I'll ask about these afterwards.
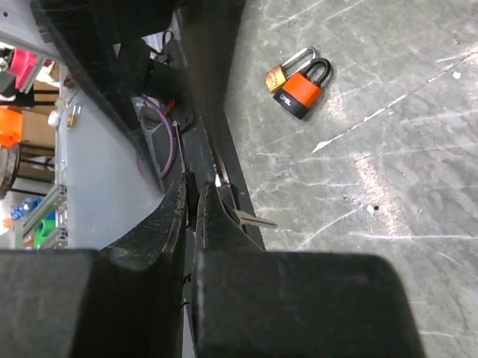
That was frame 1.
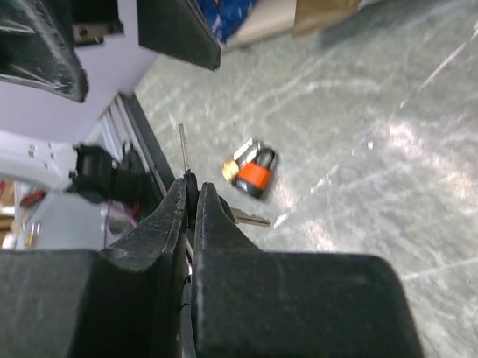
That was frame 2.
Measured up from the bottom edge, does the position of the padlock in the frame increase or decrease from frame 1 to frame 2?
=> Decrease.
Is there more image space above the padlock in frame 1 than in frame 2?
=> No.
